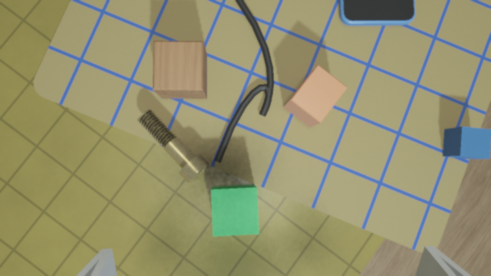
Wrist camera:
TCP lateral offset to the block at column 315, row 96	56 mm right
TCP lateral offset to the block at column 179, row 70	54 mm left
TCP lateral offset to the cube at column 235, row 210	11 mm left
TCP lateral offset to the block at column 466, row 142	189 mm right
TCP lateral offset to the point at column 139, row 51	98 mm left
